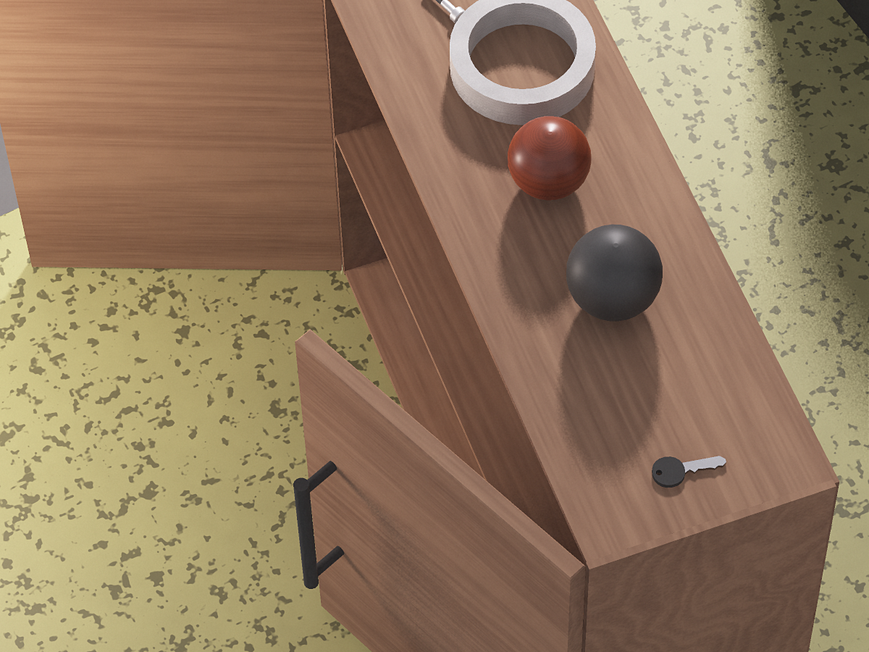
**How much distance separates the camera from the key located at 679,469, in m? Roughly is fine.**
2.0 metres.

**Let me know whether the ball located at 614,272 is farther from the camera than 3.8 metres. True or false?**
False.

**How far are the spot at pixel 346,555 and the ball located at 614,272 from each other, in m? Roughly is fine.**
0.4 metres.

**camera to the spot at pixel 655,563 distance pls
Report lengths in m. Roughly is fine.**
2.0 metres.

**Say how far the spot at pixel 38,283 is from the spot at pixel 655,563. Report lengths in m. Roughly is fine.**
0.7 metres.

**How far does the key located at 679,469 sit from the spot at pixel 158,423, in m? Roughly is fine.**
0.6 metres.

